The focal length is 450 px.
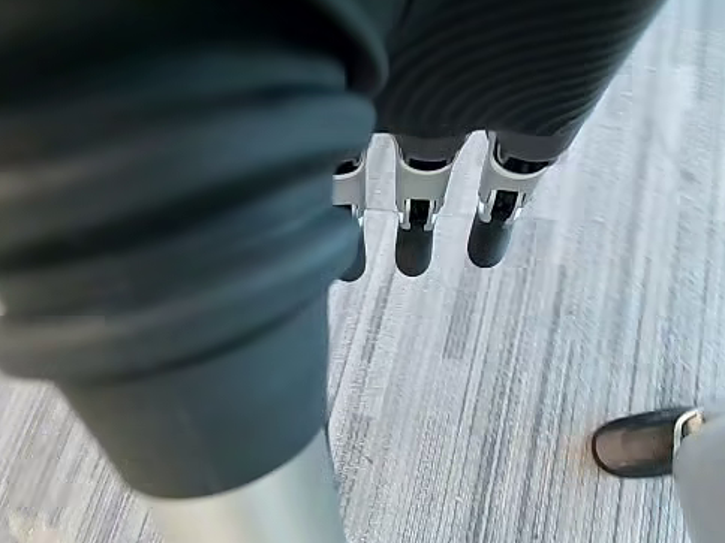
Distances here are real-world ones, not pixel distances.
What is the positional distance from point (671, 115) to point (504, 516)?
548 millimetres

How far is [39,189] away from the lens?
38 mm

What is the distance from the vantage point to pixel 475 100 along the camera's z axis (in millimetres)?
69

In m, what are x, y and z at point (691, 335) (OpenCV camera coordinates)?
(0.374, 0.073, 0.498)

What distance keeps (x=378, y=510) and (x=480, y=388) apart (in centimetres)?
19.6

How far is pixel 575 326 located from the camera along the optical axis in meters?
0.540

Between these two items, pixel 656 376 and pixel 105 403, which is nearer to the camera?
pixel 105 403

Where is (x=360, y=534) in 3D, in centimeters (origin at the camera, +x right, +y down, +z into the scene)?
(-0.3, 32.4, 53.3)

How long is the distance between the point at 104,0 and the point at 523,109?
5.8cm

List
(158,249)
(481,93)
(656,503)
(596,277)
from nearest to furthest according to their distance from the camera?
(158,249)
(481,93)
(656,503)
(596,277)

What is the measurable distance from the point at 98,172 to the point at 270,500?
40mm

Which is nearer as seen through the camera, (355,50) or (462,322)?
(355,50)

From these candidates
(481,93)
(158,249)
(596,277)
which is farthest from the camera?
(596,277)

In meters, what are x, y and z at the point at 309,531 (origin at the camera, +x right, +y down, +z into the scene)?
(-0.007, 0.035, 0.059)

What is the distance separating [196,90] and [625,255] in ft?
2.016

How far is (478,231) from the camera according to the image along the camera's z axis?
0.174m

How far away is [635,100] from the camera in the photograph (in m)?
0.619

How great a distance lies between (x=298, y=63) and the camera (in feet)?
0.142

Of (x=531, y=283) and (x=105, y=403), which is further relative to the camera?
(x=531, y=283)

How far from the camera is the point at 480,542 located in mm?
489

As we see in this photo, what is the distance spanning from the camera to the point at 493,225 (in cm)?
16.8

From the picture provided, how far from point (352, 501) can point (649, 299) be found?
43.6cm

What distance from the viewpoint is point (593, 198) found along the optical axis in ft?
1.934
